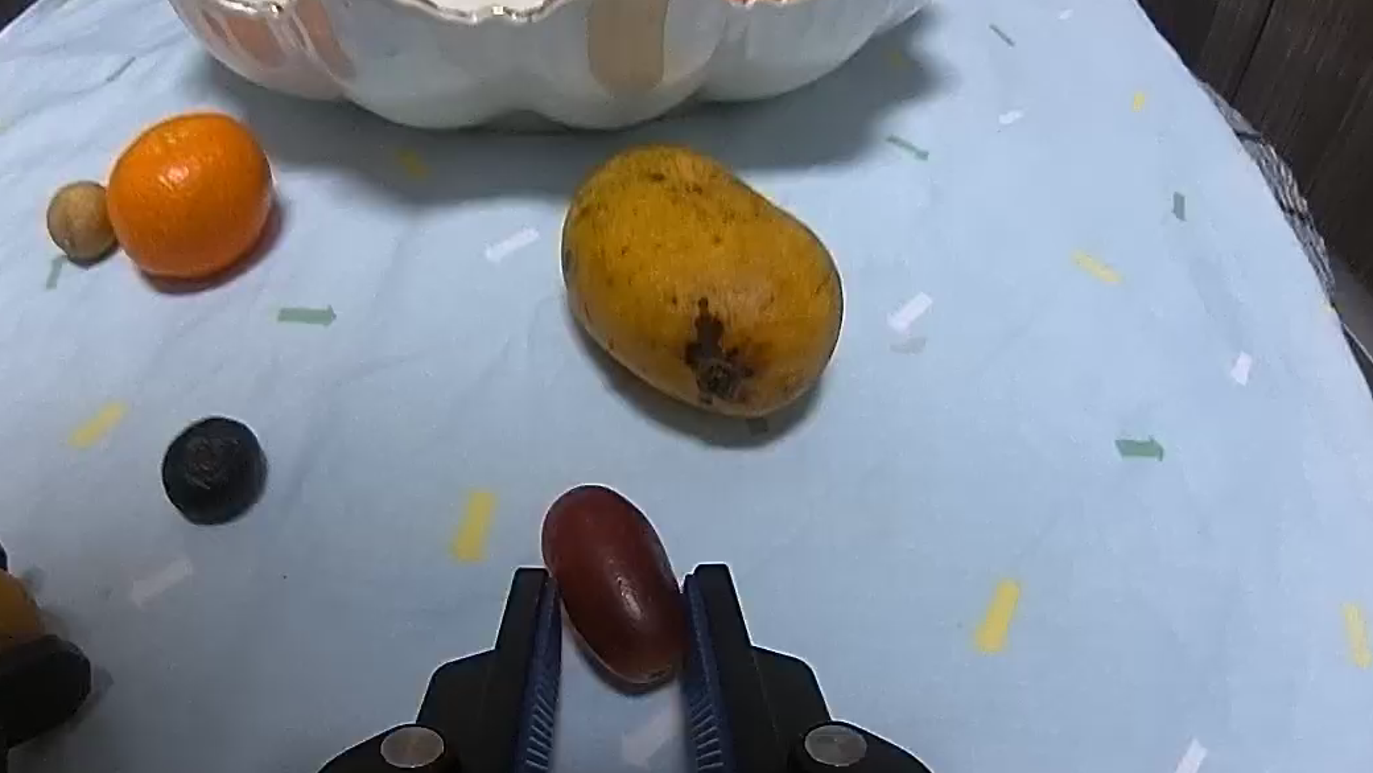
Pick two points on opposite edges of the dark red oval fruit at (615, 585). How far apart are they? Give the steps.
Actual size ~ 3.4 cm
Opposite edges: (575, 488), (658, 687)
Size in the image = sqrt((658 - 575)**2 + (687 - 488)**2) = 216 px
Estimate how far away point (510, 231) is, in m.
0.20
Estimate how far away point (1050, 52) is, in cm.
27.1
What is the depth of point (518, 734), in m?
0.08
